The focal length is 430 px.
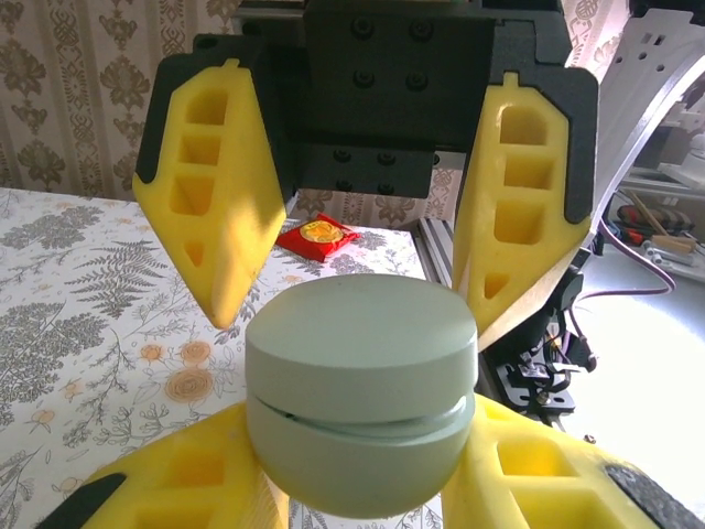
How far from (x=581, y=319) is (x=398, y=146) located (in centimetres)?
51.2

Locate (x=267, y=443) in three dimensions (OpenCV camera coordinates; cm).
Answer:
(-1.4, 2.7, 6.5)

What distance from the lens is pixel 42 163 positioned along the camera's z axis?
0.667m

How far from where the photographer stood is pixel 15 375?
35.4cm

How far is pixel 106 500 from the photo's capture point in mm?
56

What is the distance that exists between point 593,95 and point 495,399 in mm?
362

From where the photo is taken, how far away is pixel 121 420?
334mm

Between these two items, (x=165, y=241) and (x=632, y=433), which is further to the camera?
(x=632, y=433)

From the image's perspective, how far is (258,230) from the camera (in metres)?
0.126

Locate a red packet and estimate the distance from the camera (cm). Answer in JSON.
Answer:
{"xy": [316, 236], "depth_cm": 59.9}

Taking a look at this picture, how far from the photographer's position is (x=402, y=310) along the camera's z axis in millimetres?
78

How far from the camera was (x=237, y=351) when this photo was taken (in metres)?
0.416

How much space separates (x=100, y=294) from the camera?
0.454m

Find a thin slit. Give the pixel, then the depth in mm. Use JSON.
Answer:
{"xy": [364, 424], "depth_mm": 61}

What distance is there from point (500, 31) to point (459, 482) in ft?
0.340

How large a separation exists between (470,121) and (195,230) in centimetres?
8.9

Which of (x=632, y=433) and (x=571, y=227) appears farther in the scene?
(x=632, y=433)

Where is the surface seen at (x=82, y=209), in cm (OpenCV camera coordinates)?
(-38.7, -7.8, 60.0)

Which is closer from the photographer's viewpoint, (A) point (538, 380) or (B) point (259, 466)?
(B) point (259, 466)
